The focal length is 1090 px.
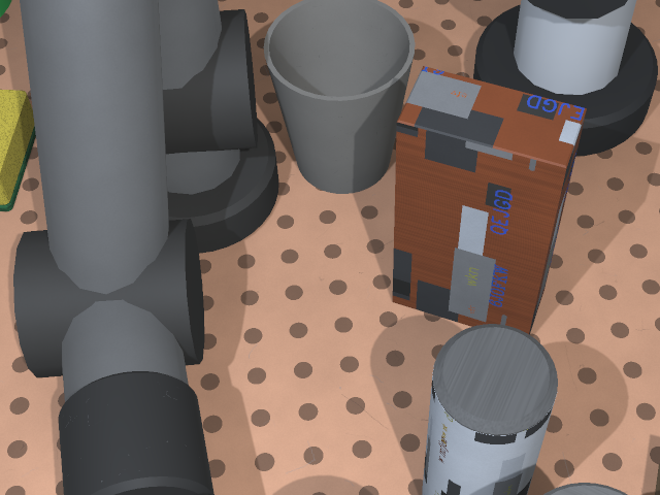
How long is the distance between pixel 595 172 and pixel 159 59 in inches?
12.36

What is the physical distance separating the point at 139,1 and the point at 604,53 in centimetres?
31.1

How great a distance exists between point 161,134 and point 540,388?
0.21 m

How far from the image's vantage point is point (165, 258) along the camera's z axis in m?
0.54

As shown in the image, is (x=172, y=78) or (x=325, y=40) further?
(x=325, y=40)

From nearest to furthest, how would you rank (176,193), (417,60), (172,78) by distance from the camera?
(172,78) → (176,193) → (417,60)

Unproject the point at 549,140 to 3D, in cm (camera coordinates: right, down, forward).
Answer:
(10.1, -4.9, 49.5)

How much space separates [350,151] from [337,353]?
0.391 ft

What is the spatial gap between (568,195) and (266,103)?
0.687ft

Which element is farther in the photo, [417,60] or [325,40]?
[417,60]

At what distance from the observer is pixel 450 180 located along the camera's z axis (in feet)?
1.72

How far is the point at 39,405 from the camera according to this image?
1.983ft

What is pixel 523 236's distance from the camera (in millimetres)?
538

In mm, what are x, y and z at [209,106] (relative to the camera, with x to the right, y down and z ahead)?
(-63, -74, 575)

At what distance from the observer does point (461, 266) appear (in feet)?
1.90

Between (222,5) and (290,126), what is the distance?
18.3 cm

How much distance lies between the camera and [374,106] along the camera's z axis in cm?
60.7

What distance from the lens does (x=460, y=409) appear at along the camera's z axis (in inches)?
17.58

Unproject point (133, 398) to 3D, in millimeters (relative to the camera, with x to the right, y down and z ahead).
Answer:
(-89, 68, 493)

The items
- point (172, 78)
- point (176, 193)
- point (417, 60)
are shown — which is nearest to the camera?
point (172, 78)

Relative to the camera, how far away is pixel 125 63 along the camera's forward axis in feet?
1.56

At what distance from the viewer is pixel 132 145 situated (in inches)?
19.59

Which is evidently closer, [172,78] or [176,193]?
[172,78]
